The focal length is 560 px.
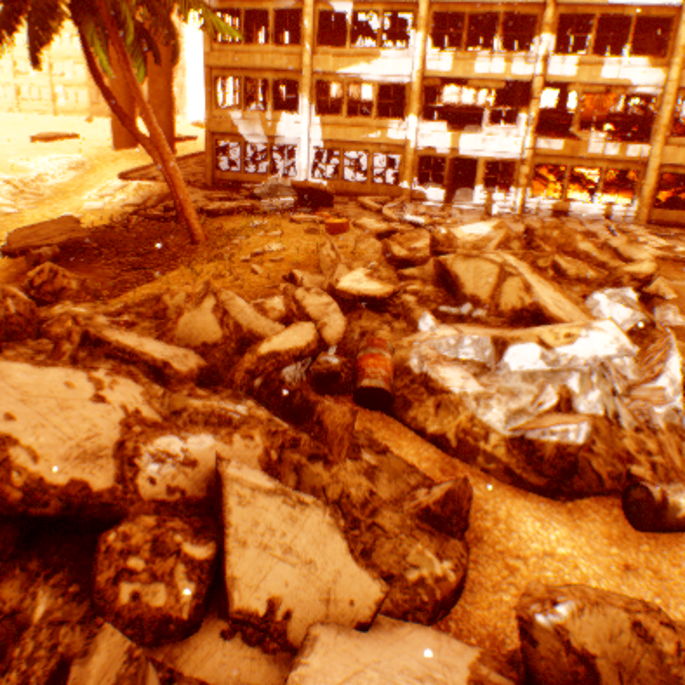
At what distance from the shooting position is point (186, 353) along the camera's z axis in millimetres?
7388

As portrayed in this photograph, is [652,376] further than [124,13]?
No

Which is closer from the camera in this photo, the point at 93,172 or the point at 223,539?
the point at 223,539

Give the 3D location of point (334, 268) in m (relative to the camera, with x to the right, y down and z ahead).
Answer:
(-0.18, -1.58, 11.33)

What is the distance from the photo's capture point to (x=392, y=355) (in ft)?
26.9

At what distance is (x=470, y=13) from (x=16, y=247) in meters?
20.0

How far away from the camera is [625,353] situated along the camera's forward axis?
8032mm

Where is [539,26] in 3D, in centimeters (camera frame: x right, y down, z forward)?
(808, -1297, 2147)

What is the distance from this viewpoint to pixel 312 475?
6.44 m

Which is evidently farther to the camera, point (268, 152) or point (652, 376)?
point (268, 152)

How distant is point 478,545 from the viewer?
6658 millimetres

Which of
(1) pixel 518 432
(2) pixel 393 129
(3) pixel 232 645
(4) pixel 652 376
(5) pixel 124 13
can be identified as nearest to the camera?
(3) pixel 232 645

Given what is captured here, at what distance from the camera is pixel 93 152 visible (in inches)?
1388

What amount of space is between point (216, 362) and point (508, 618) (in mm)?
4564

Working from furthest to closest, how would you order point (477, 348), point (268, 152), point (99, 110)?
point (99, 110) > point (268, 152) > point (477, 348)

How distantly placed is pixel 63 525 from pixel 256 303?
14.8 feet

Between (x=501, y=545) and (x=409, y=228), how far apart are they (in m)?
14.0

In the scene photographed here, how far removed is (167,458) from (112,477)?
56 centimetres

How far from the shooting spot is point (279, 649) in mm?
4634

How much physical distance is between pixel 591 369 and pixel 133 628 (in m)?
6.57

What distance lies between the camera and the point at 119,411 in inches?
231

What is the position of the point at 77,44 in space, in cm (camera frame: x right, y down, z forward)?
(-3038, -3408, 5772)

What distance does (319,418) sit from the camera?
22.9 ft
